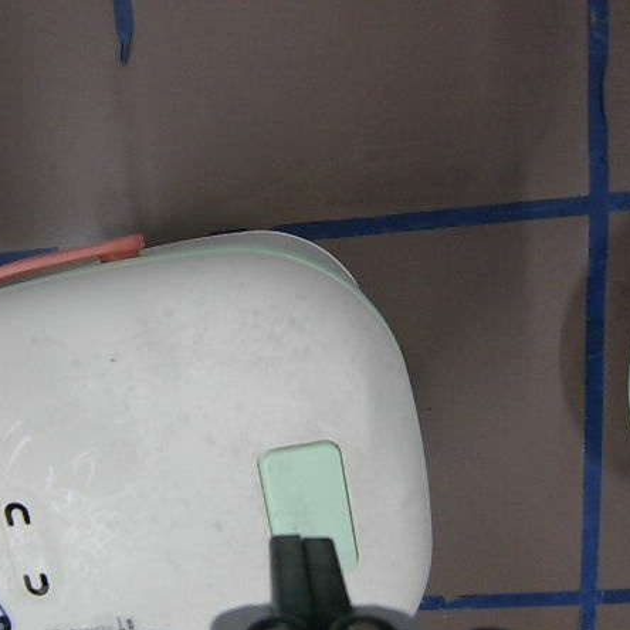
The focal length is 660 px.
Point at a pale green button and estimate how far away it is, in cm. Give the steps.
Location: (304, 484)
Edge pixels: (268, 517), (348, 503)
Span in the image = sqrt((348 - 268)**2 + (517 - 503)**2) = 81 px
Actual span ~ 2.5 cm
Depth = focal length * actual span / span in the image = 660 * 2.5 / 81 = 20.4 cm
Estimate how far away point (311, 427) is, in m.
0.199
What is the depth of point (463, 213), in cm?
35.8
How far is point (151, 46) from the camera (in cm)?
35.2
